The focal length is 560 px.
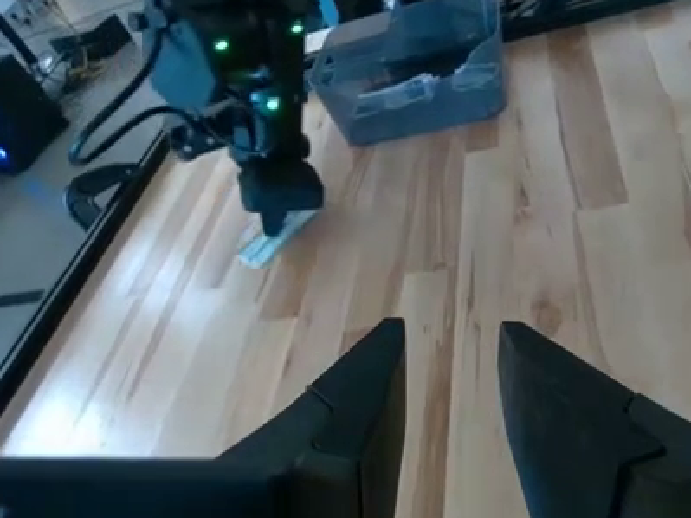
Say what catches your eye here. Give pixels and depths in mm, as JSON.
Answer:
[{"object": "strips", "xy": [264, 248], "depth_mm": 531}]

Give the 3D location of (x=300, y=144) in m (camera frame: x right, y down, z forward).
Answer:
(-0.037, -0.098, 0.488)

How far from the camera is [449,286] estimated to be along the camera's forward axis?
423 mm

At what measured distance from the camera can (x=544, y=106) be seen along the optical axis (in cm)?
53.2

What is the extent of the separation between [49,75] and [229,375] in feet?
14.44

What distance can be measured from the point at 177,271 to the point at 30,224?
290.0cm

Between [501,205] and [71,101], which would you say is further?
[71,101]

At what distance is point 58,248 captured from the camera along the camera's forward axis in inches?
109.10

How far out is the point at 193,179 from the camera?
70.2 centimetres

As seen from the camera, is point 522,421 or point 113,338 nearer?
point 522,421

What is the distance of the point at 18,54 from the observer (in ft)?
13.01

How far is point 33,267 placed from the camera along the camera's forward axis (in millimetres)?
2731

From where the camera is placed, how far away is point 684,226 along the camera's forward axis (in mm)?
372

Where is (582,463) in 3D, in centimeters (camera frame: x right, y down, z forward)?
(2.9, 2.5, 6.6)

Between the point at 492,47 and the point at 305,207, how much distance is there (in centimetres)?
23.8

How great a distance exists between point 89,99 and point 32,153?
55.5 centimetres

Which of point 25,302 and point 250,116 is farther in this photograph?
point 25,302

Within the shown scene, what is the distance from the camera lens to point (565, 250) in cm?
40.1
